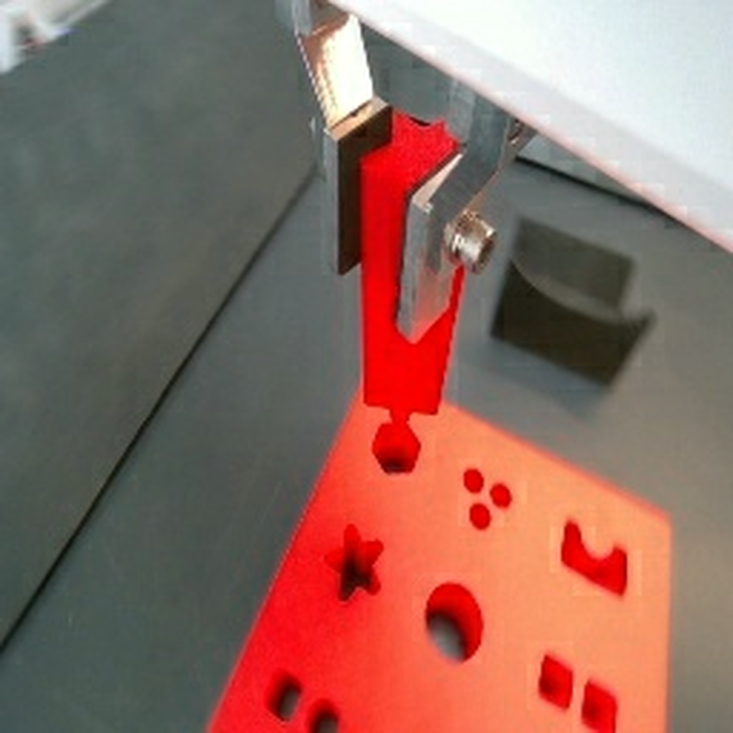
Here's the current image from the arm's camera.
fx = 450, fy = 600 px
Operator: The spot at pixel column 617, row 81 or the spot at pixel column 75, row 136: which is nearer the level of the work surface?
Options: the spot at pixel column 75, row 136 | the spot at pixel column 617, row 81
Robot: the spot at pixel column 75, row 136
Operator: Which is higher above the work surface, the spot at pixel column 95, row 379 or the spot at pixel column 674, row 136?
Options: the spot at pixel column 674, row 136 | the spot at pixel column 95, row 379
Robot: the spot at pixel column 674, row 136
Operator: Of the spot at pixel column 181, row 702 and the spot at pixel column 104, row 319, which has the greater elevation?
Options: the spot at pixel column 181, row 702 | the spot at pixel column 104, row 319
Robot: the spot at pixel column 104, row 319
